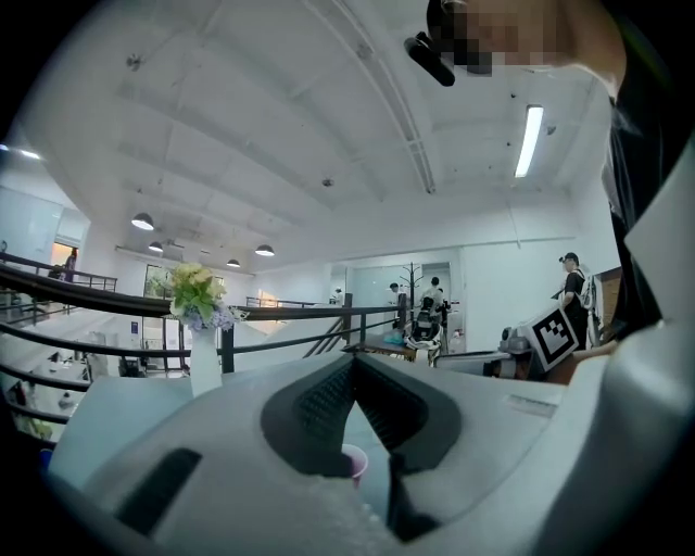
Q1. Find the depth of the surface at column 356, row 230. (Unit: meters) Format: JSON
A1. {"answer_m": 4.058}

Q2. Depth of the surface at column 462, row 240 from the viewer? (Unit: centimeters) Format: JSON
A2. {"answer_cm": 274.4}

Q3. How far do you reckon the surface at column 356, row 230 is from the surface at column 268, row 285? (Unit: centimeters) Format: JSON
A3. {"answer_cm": 387.2}

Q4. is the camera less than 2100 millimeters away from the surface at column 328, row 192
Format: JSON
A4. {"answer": false}

